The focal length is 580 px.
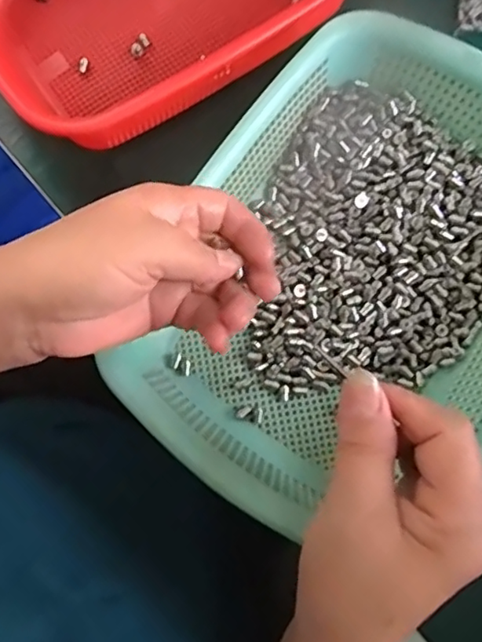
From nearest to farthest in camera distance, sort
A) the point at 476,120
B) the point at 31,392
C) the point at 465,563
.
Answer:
the point at 465,563 < the point at 476,120 < the point at 31,392

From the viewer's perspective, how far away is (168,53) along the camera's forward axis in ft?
1.409

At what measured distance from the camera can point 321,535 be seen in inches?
9.70

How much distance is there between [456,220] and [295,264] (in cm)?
11.0

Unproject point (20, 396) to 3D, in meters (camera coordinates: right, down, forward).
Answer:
(-0.181, 0.060, 0.473)

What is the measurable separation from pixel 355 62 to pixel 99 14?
206mm

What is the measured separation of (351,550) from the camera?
0.779ft

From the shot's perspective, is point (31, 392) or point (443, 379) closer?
point (443, 379)

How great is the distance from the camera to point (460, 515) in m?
0.225

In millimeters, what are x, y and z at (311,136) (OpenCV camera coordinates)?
(49, -131, 400)

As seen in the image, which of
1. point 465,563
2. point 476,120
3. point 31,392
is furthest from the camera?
point 31,392

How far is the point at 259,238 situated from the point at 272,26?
160mm

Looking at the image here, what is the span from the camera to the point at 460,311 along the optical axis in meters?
0.391

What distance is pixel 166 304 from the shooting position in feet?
0.985

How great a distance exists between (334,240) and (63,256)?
0.213 metres

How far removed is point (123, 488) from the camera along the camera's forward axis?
0.409m

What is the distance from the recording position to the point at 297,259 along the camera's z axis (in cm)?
39.8

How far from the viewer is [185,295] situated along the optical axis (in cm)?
30.1

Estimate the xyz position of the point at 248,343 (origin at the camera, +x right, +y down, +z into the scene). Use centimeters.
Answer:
(0.4, 1.4, 39.3)

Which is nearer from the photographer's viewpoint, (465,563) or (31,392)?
(465,563)

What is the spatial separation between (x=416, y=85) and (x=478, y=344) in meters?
0.178

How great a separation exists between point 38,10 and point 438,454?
430 millimetres
